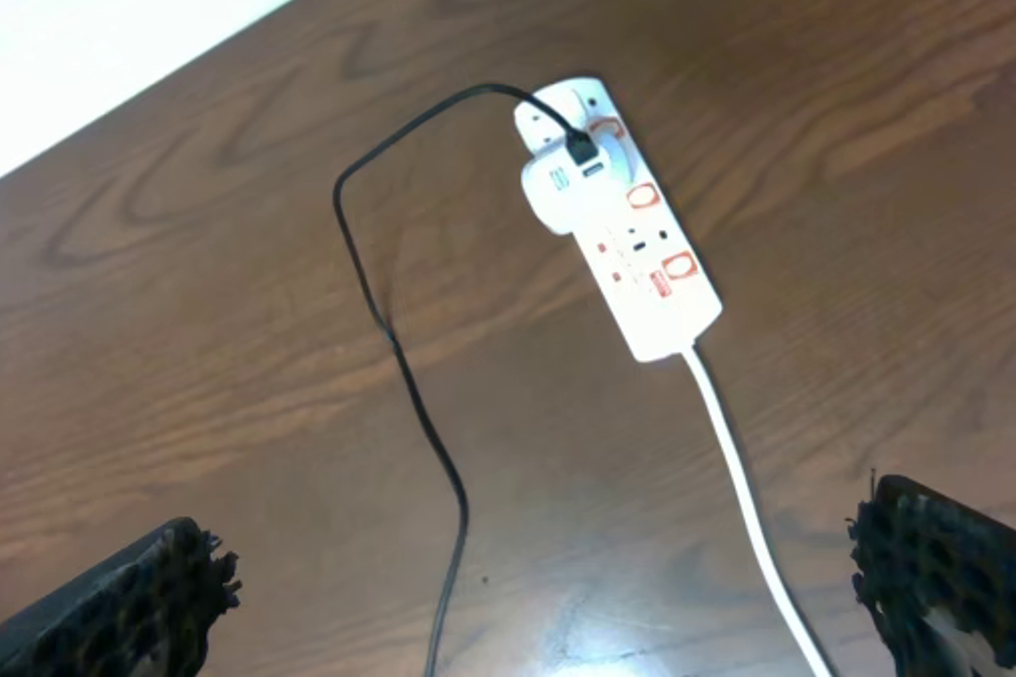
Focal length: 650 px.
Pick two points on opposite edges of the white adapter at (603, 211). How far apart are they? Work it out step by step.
True size ≈ 21.0 cm
Edge pixels: (537, 91), (682, 352)
Apparent size = √((682 - 537)² + (352 - 91)²) = 299 px
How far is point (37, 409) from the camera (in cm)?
56.8
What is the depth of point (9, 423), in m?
0.573
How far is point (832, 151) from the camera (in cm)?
43.0
